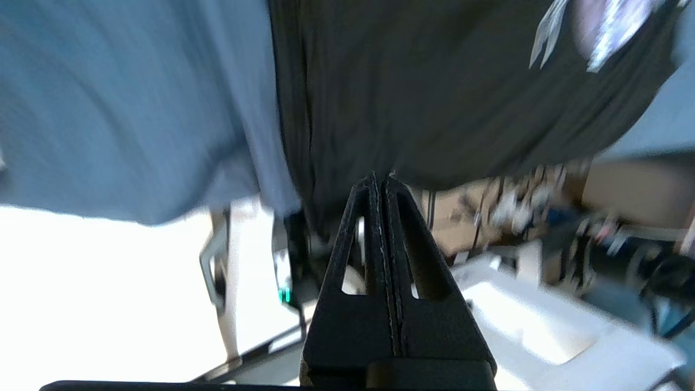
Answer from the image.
What depth does the camera see pixel (x=172, y=265) at?
[A] 22.4 in
[B] 5.6 in
[C] 44.7 in
[D] 11.2 in
[A]
Which is further into the scene, pixel (x=113, y=58) or pixel (x=650, y=71)?
[A] pixel (x=113, y=58)
[B] pixel (x=650, y=71)
[B]
How far does the camera sit from pixel (x=349, y=21)?
[A] 21.7 in
[B] 14.8 in
[C] 10.1 in
[D] 6.9 in
[C]
Please tell me the depth of pixel (x=469, y=43) as seen from the camera.
[A] 3.9 in
[B] 7.1 in
[C] 13.0 in
[D] 23.8 in
[C]
